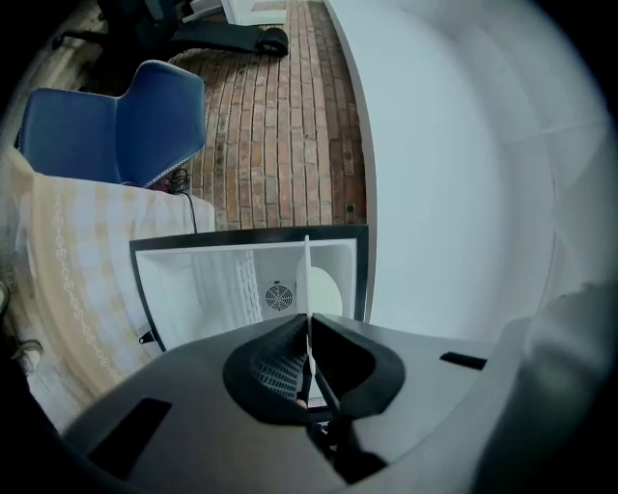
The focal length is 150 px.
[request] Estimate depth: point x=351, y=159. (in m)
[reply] I'd say 0.586 metres.
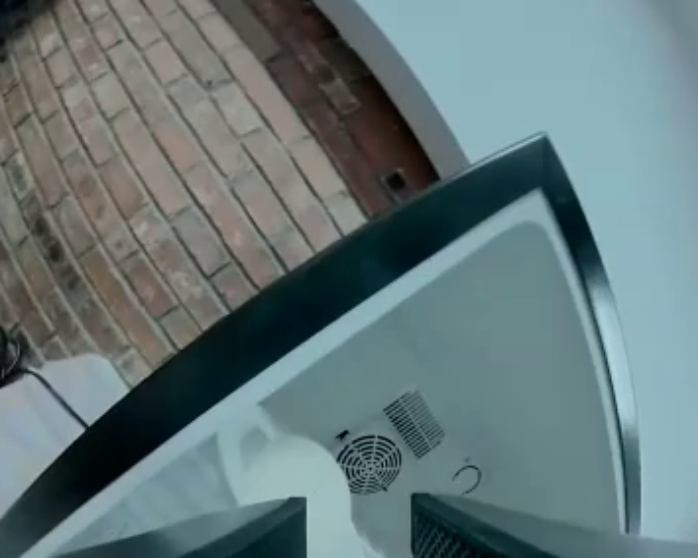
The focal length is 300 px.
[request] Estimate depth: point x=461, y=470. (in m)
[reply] I'd say 0.312 metres.
